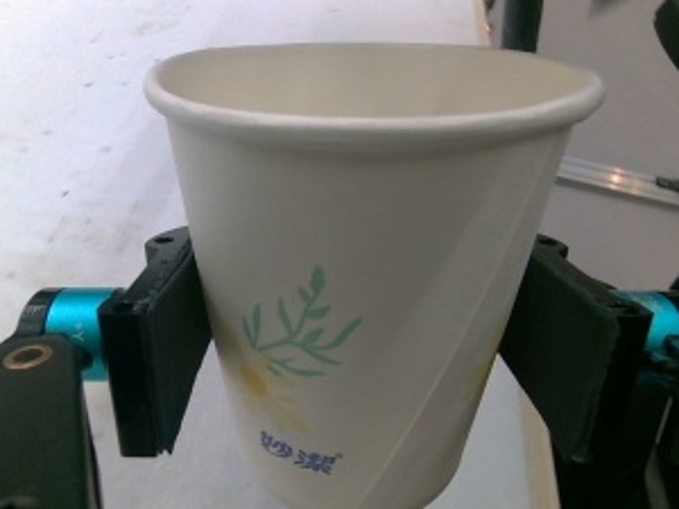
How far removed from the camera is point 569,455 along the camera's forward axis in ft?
0.263

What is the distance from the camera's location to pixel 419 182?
0.057 meters

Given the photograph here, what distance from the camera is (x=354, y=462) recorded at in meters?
0.082

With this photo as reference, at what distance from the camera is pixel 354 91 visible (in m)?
0.097

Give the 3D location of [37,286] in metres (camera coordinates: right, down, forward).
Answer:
(-0.117, 0.012, 0.181)

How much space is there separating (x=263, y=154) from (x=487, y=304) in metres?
0.040

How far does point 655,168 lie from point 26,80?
130.3cm

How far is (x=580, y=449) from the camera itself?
79 millimetres

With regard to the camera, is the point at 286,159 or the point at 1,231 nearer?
the point at 286,159

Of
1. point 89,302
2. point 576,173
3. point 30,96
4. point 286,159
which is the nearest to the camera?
point 286,159

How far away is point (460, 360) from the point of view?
77 mm

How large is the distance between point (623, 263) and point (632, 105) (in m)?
0.536

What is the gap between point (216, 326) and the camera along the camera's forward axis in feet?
0.274

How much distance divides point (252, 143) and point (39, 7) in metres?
0.339

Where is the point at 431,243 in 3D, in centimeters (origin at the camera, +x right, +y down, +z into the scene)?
(1.1, -0.1, 6.2)

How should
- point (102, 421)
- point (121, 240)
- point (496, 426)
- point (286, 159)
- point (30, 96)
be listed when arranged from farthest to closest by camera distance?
point (30, 96)
point (121, 240)
point (496, 426)
point (102, 421)
point (286, 159)

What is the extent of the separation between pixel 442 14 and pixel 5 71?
0.291m

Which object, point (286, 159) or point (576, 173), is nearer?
point (286, 159)

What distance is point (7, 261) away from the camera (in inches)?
7.31

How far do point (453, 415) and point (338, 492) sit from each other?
24mm

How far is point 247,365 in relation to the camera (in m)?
0.079

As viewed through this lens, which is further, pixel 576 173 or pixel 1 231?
pixel 576 173

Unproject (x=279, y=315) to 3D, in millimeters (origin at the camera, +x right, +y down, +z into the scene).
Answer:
(-9, 9, 70)
